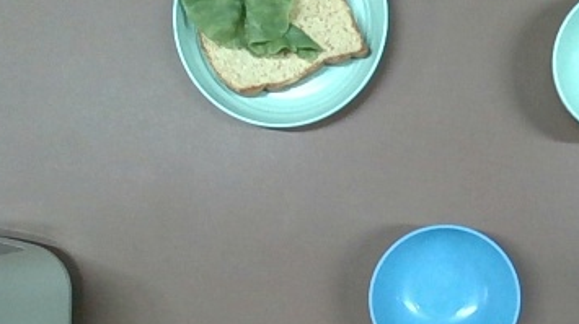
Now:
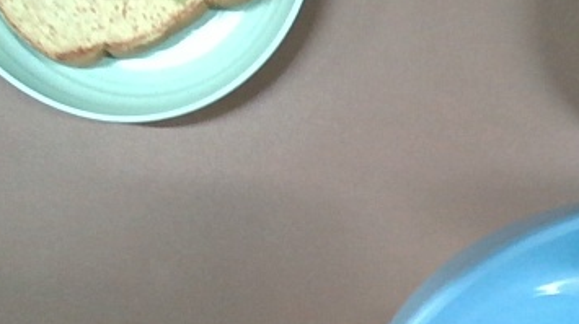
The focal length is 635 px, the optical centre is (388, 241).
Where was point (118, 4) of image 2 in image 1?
[275, 62]
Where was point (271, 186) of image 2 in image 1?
[354, 167]
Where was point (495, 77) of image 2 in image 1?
[486, 106]
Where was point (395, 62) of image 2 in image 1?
[429, 96]
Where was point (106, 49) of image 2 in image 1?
[266, 87]
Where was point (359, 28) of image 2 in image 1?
[408, 77]
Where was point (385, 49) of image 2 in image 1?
[423, 89]
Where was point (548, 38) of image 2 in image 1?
[518, 84]
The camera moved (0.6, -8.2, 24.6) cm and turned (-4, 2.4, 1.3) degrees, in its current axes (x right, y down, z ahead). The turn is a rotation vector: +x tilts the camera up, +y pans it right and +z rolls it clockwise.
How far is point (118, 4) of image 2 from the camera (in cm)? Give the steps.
Same point in image 1: (275, 62)
Lens distortion: small
Corrected for the turn = (275, 62) rotated by (4, -2.4, -1.3) degrees = (240, 14)
Parallax in x = 240 - 118 = 122 px
Pixels from centre = 240 - 388 = -148 px
Depth = (focal length * move right - pixels from centre * move ahead) / parallax = (635 * 0.6 - (-148) * 24.6) / 122 = (381 - (-3640.8)) / 122 = 4021.8 / 122 = 33.0 cm
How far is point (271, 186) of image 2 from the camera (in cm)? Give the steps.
Same point in image 1: (354, 167)
Lens distortion: small
Corrected for the turn = (354, 167) rotated by (4, -2.4, -1.3) degrees = (325, 122)
Parallax in y = 122 - 186 = -64 px
Pixels from centre = 122 - 241 = -119 px
Depth = (focal length * move down - pixels from centre * move ahead) / parallax = (635 * (-8.2) - (-119) * 24.6) / (-64) = (-5207 - (-2927.4)) / (-64) = -2279.6 / (-64) = 35.6 cm
